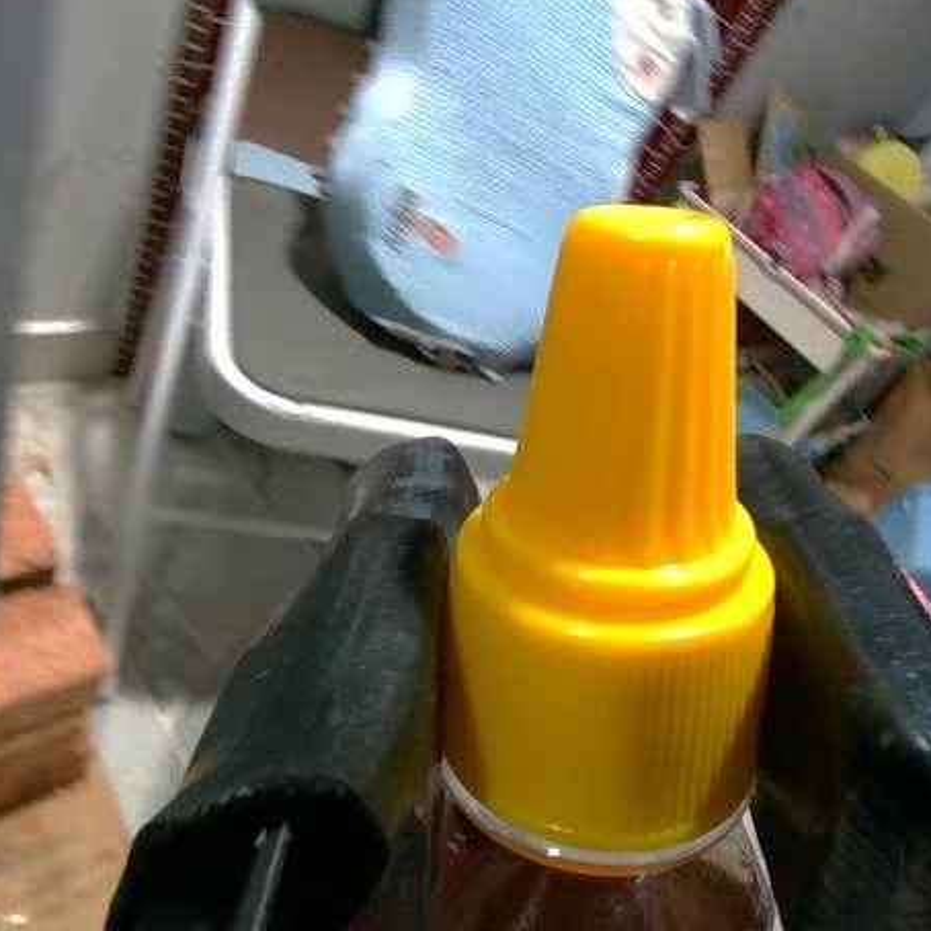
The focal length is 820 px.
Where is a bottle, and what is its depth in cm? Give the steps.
Position in the image: (603, 564)
Endpoints: (452, 568), (770, 568)
Size in pixels = 770 − 452 = 318 px
Physical size ≈ 2.7 cm
Distance = focal length × physical size ÷ size in pixels = 820 × 2.7 ÷ 318 = 7.0 cm
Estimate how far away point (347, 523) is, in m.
0.076
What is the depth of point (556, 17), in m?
0.714
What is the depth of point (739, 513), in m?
0.071
